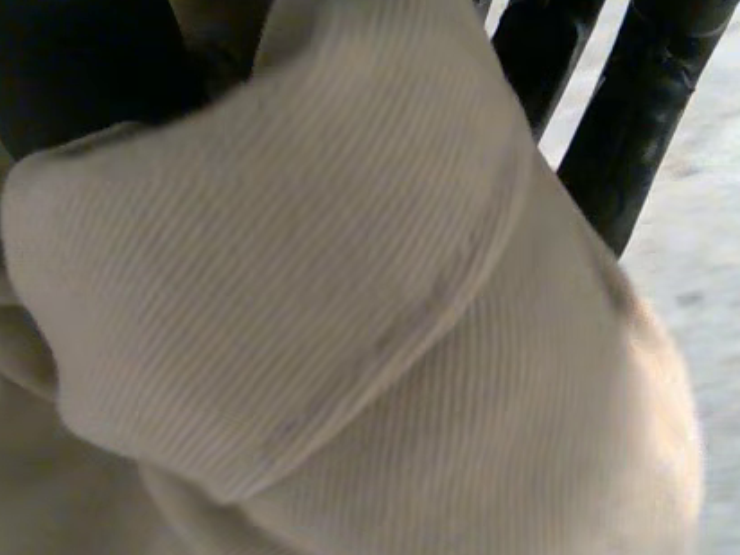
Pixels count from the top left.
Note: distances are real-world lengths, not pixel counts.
Q: How far apart, point to point, are the spot at pixel column 730, row 191 and the spot at pixel column 737, row 70? Answer in a sentence.
A: The direct distance between the spot at pixel column 730, row 191 and the spot at pixel column 737, row 70 works out to 0.120m.
Q: What depth would a depth sensor at the camera report for the spot at pixel column 717, row 117? Answer in a sentence.
A: The estimated depth of the spot at pixel column 717, row 117 from the camera is 0.578m.
Q: The spot at pixel column 656, row 311 or the spot at pixel column 737, row 70: which one is farther away from the camera? Answer in a sentence.
A: Between the spot at pixel column 656, row 311 and the spot at pixel column 737, row 70, the more distant from the lens is the spot at pixel column 737, row 70.
Q: How far off is the spot at pixel column 701, row 198 from the spot at pixel column 717, row 117? Answer in a sentence.
A: Between the spot at pixel column 717, row 117 and the spot at pixel column 701, row 198, the distance is 0.080m.
Q: From this vantage point, how far off is the spot at pixel column 676, row 198? Answer in a sentence.
A: The z-distance from the camera to the spot at pixel column 676, row 198 is 0.551m.
Q: How far is it from the spot at pixel column 676, row 198 over to the spot at pixel column 656, row 311? Answer in a sentence.
A: A string stretched from the spot at pixel column 676, row 198 to the spot at pixel column 656, row 311 would measure 0.099m.
